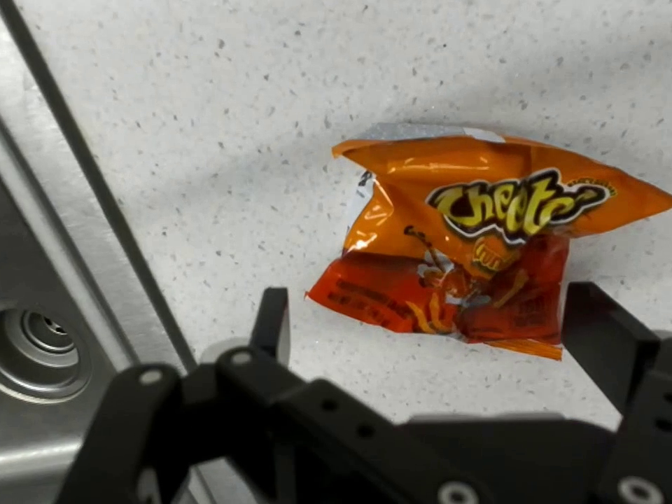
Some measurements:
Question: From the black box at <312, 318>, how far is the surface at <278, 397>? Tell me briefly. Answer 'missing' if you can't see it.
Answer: missing

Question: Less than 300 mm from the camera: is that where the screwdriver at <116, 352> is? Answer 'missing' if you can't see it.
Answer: missing

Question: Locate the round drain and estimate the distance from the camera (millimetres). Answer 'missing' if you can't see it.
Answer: <31, 350>, 492 mm

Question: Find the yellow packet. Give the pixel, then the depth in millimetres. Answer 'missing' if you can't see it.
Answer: <473, 242>, 198 mm

